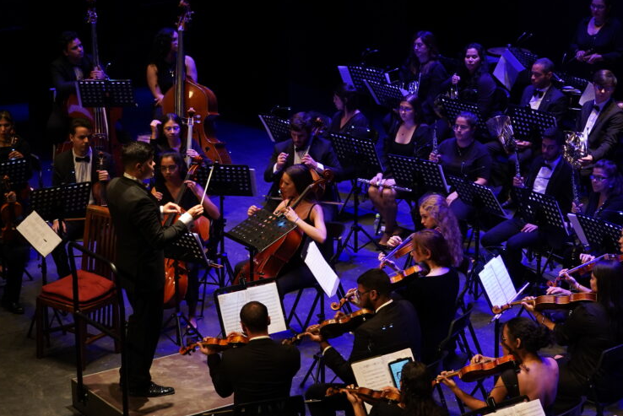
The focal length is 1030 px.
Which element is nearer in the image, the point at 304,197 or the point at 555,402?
the point at 555,402

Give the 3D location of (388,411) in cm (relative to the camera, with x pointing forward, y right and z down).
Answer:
(511, 38, 101)

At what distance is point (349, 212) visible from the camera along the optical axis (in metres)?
10.6

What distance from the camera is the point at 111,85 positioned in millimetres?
9861

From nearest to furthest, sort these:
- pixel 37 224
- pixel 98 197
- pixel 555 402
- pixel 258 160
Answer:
pixel 555 402, pixel 37 224, pixel 98 197, pixel 258 160

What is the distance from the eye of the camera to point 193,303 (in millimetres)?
8122

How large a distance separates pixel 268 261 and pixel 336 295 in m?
1.13

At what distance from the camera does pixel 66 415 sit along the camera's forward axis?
6939 mm

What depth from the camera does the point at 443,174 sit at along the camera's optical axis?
28.2ft

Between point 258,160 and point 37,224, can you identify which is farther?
point 258,160

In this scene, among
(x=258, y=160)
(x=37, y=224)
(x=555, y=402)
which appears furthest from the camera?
(x=258, y=160)

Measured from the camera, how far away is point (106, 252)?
7720 mm

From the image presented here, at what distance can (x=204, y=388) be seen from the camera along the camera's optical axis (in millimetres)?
6680

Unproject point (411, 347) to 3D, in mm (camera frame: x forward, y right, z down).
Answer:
(5910, 573, 797)

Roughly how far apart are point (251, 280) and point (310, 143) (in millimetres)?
2214

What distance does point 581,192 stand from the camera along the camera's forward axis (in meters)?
10.3

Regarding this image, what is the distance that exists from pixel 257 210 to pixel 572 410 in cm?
283

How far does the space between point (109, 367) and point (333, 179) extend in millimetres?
2564

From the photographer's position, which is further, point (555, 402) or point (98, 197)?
point (98, 197)

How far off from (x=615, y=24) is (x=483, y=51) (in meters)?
1.58

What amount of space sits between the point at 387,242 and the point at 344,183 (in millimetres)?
3364

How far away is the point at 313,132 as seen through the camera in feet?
30.5

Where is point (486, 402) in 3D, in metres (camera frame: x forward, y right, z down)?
(5.62, 0.95, 1.06)
